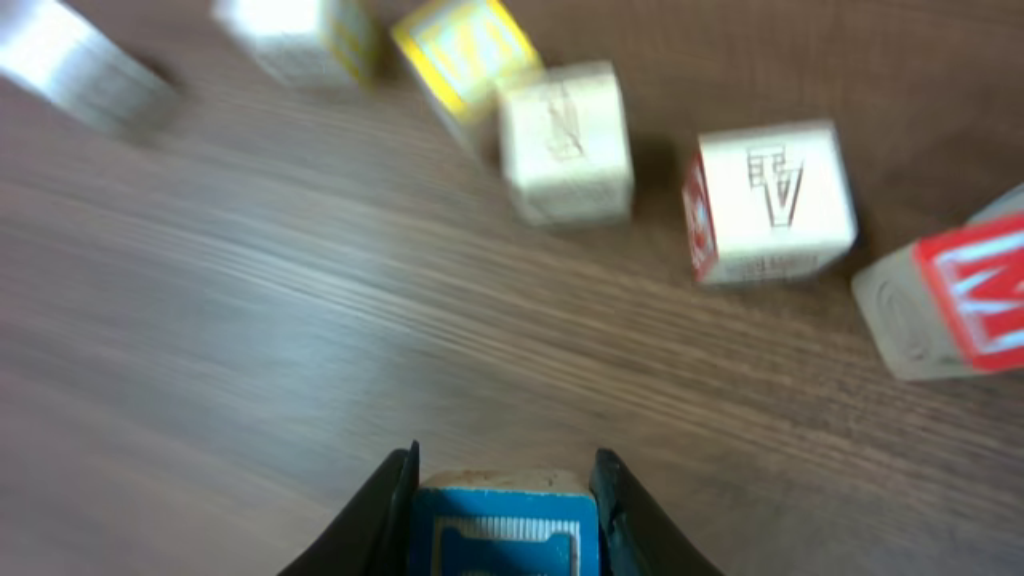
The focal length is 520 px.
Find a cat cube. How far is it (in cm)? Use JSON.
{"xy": [464, 45], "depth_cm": 13.7}
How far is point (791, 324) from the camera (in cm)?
14.1
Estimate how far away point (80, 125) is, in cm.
20.2
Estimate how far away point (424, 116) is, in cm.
17.5
